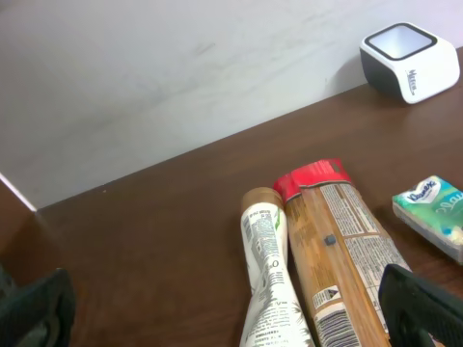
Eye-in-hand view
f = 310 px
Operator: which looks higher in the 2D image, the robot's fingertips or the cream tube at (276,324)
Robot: the robot's fingertips
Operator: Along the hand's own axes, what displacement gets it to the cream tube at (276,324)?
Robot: right 3.4 cm, down 11.8 cm, forward 7.9 cm
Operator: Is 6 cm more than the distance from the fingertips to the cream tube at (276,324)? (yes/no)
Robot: no
